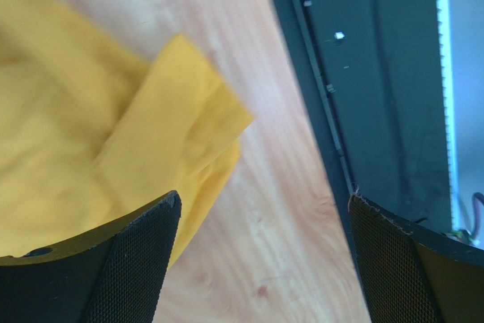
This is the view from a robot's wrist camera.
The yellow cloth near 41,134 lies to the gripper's left.
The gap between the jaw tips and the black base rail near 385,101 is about 20 cm.
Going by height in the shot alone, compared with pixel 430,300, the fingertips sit higher.
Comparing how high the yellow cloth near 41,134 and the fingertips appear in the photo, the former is higher.
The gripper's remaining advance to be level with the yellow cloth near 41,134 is 7 cm.
